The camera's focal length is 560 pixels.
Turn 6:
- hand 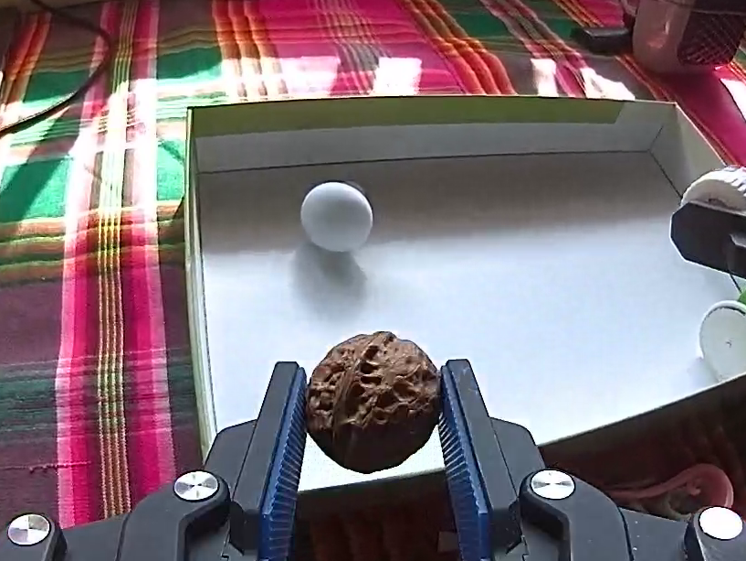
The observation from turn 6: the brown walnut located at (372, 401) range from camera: 4 in
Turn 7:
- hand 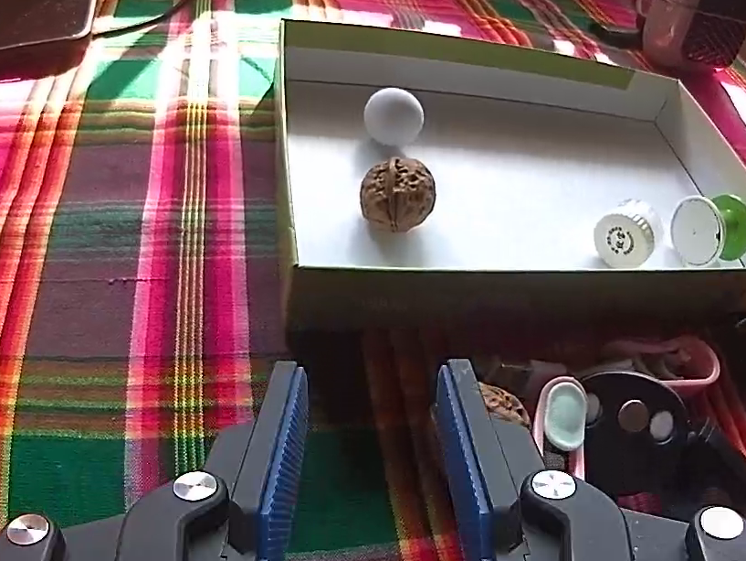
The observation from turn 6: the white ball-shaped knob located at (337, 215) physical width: 1 in
